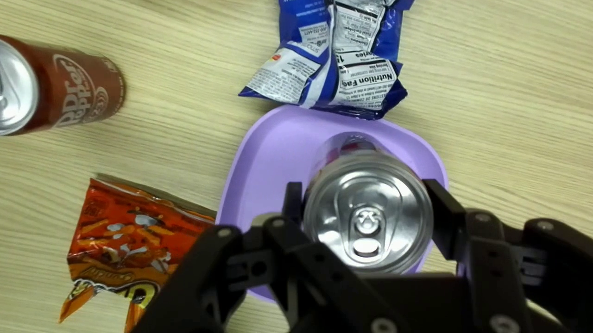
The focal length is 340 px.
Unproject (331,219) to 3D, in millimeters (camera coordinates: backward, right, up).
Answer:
(-149, 14, -25)

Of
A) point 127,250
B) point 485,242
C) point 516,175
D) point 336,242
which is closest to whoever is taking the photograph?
point 485,242

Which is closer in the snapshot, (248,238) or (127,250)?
(248,238)

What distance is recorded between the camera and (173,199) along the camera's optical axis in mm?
309

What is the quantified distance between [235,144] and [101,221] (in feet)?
0.411

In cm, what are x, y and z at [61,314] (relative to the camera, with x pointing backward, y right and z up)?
(-26.4, -18.6, -11.9)

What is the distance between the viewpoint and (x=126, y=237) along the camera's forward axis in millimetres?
276

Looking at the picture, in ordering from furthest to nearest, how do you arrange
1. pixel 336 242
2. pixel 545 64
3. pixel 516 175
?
1. pixel 516 175
2. pixel 545 64
3. pixel 336 242

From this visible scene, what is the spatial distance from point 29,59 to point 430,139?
0.963 feet

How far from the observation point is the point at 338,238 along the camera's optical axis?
149 millimetres

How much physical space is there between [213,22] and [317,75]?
114 millimetres

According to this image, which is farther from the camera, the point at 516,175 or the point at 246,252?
the point at 516,175

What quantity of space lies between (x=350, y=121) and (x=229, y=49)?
0.388 feet

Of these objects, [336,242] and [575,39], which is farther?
[575,39]

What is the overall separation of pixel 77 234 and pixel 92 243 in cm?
1.6

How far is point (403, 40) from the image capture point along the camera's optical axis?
285 millimetres

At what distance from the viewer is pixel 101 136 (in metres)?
0.295

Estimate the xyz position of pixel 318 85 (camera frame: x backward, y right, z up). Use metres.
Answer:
(-0.223, 0.012, 0.051)

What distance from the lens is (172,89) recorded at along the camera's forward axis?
0.945 feet

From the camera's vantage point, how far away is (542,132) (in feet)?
1.008

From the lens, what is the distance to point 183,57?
0.927 ft

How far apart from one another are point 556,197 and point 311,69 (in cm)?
27.2

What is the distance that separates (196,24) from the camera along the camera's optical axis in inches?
10.92
